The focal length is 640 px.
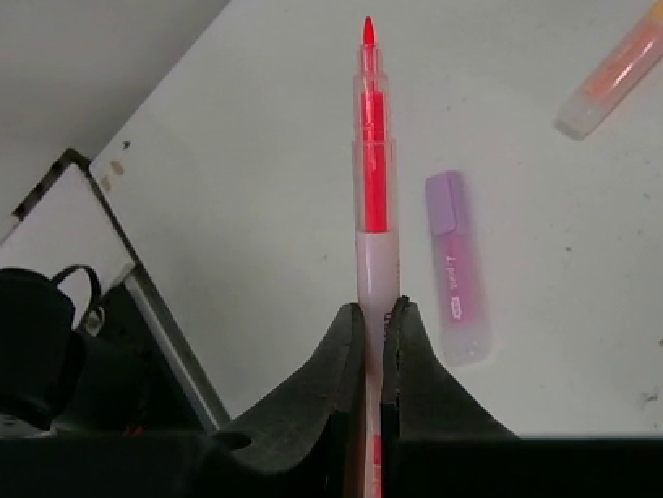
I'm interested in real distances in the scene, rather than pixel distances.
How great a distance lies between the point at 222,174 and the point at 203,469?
1.672 feet

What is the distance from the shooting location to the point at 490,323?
0.339m

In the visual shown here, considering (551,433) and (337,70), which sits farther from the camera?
(337,70)

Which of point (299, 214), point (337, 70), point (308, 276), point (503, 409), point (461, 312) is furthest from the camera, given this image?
point (337, 70)

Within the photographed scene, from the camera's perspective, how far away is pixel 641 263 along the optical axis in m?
0.302

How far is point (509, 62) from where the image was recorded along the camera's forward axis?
15.86 inches

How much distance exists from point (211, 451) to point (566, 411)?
293mm

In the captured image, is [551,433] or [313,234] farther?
[313,234]

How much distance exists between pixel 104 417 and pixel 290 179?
0.204m

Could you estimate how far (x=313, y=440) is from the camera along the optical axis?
0.242 feet

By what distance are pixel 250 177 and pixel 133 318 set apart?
0.466 feet

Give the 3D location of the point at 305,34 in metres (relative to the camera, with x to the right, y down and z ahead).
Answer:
(-0.021, -0.182, 0.546)

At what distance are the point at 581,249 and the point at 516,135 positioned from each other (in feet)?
0.291

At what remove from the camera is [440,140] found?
16.21 inches

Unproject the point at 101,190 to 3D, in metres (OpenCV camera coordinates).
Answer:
(-0.217, -0.056, 0.635)

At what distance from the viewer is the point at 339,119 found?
47.7cm

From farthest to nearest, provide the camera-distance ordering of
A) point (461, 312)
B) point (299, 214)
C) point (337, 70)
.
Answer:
point (337, 70) > point (299, 214) > point (461, 312)

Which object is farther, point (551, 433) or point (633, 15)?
point (633, 15)

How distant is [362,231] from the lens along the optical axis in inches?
5.65

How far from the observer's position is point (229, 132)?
0.552m

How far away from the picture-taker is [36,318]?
1.272ft

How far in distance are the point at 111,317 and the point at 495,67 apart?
355 millimetres

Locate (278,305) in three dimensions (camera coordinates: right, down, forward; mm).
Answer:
(-35, 38, 438)
